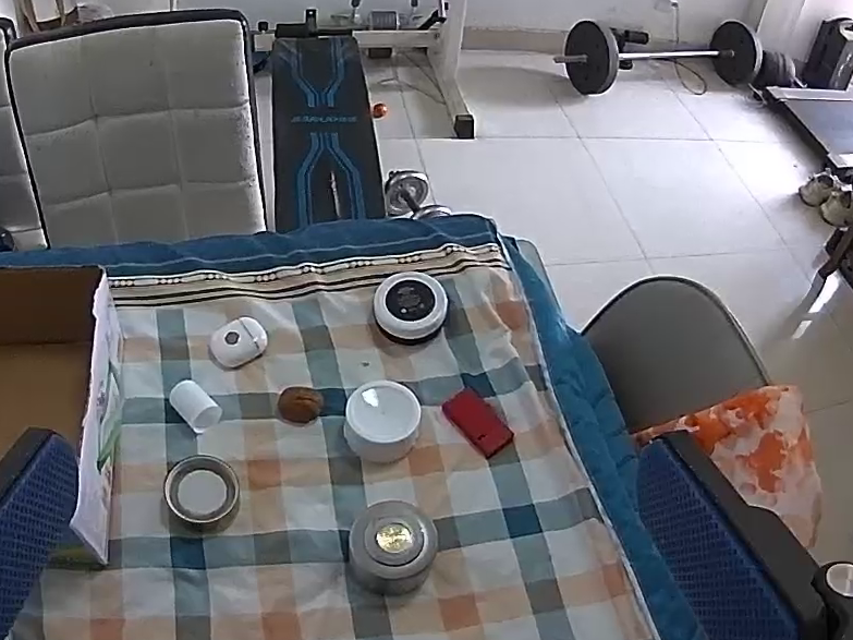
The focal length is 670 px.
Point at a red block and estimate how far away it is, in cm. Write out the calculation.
Pixel: (476, 423)
Edge pixels: (453, 396), (504, 449)
Span in pixels = sqrt((504 - 453)**2 + (449 - 396)**2) = 74 px
Actual span ~ 6.8 cm
Distance = focal length * actual span / span in pixels = 670 * 6.8 / 74 = 61.6 cm
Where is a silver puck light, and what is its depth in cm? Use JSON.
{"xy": [391, 544], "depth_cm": 46.5}
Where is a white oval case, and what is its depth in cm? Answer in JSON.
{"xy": [238, 343], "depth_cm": 62.9}
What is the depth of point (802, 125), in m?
2.289
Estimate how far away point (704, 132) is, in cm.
225.9
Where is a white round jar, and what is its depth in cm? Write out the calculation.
Pixel: (381, 423)
Edge pixels: (380, 462), (385, 379)
Span in pixels = sqrt((385 - 380)**2 + (462 - 379)**2) = 83 px
Actual span ~ 7.3 cm
Distance = focal length * actual span / span in pixels = 670 * 7.3 / 83 = 58.9 cm
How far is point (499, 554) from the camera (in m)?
0.496
